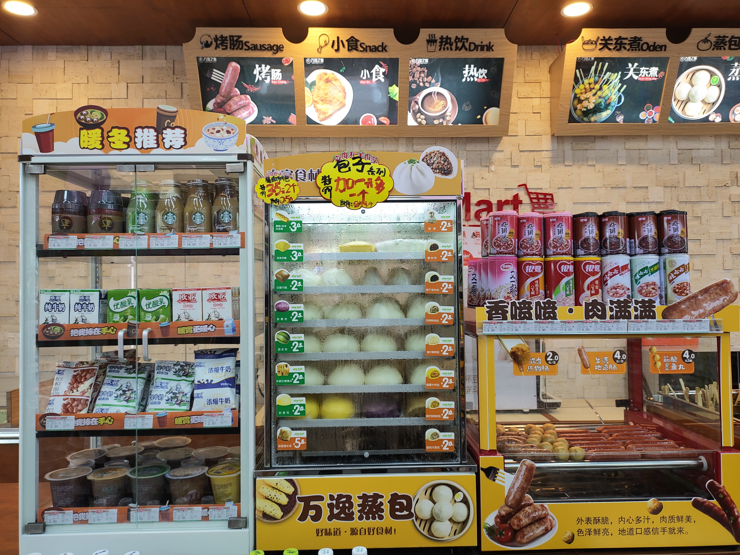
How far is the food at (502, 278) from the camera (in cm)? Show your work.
Opposite edges: (502, 255), (502, 299)
Physical size ≈ 10.2 cm
Size in pixels = 299 - 255 = 44 px
Focal length ≈ 530 px
Depth = focal length × physical size / size in pixels = 530 × 10.2 / 44 = 122.9 cm
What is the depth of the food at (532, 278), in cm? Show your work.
Opposite edges: (530, 256), (531, 299)
Physical size ≈ 10.3 cm
Size in pixels = √((531 - 530)² + (299 - 256)²) = 43 px
Depth = focal length × physical size / size in pixels = 530 × 10.3 / 43 = 127.0 cm
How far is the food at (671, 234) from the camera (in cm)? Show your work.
Opposite edges: (672, 209), (673, 253)
Physical size ≈ 10.6 cm
Size in pixels = √((673 - 672)² + (253 - 209)²) = 44 px
Depth = focal length × physical size / size in pixels = 530 × 10.6 / 44 = 127.7 cm
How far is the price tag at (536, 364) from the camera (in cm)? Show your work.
Opposite edges: (513, 363), (558, 361)
Physical size ≈ 9.9 cm
Size in pixels = √((558 - 513)² + (363 - 361)²) = 45 px
Depth = focal length × physical size / size in pixels = 530 × 9.9 / 45 = 116.6 cm
